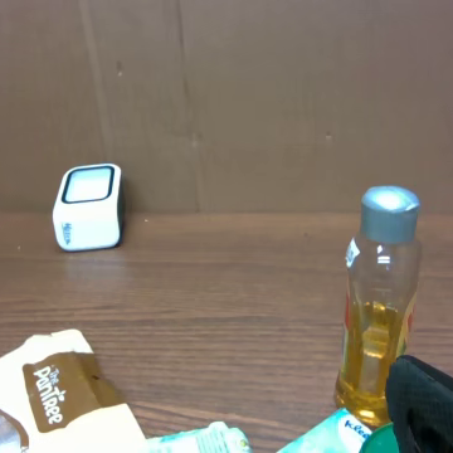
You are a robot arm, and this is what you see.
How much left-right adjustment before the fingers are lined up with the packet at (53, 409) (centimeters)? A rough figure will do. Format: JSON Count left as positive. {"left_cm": 10}
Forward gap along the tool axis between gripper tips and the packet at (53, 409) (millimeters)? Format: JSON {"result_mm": 144}
